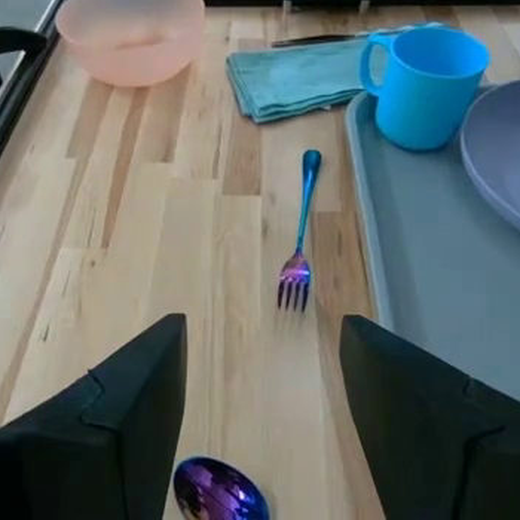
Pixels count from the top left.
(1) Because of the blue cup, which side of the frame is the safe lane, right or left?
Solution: left
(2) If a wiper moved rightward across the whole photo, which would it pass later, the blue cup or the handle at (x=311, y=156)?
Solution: the blue cup
